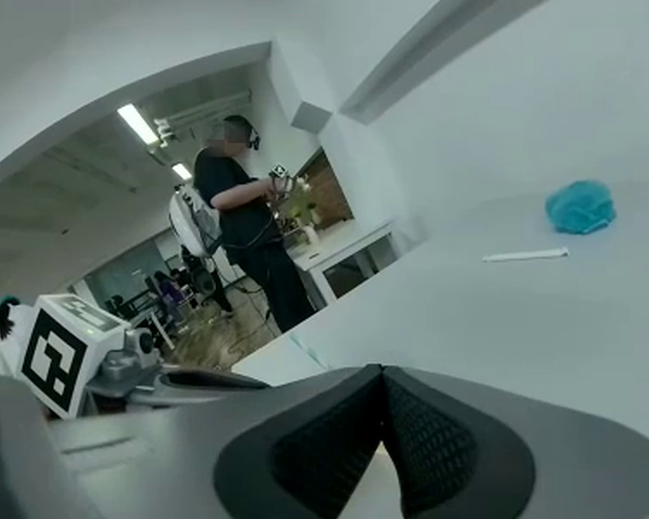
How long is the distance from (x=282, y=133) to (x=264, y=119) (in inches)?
25.02

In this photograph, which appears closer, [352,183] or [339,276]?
[352,183]

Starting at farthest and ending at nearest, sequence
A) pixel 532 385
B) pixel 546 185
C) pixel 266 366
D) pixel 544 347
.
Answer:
1. pixel 546 185
2. pixel 266 366
3. pixel 544 347
4. pixel 532 385

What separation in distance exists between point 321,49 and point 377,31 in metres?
0.556

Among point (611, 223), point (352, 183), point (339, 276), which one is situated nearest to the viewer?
point (611, 223)

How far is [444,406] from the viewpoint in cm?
6.4

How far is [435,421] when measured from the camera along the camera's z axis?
6.4cm

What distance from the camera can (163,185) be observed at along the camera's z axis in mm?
5235

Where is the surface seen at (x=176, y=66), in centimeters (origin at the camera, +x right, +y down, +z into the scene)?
(-92.8, -109.6, 126.9)

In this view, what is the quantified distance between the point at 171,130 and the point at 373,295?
3797 millimetres

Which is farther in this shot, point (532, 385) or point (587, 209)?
point (587, 209)

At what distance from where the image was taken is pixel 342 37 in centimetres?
108.1

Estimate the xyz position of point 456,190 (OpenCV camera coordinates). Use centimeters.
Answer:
(63.1, -33.6, 112.3)

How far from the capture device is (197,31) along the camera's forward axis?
1.261 meters

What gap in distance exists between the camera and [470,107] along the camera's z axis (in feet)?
2.705

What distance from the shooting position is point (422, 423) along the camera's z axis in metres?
0.070

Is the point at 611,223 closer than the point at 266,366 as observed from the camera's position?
Yes

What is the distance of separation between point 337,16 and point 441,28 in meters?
0.605

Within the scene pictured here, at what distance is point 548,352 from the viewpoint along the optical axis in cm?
22.0

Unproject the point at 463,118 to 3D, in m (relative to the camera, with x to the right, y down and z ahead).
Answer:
(0.553, -0.590, 0.880)

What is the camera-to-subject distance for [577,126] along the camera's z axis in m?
0.495

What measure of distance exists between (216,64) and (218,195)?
86.9 cm

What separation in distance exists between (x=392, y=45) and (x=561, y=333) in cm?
115.1
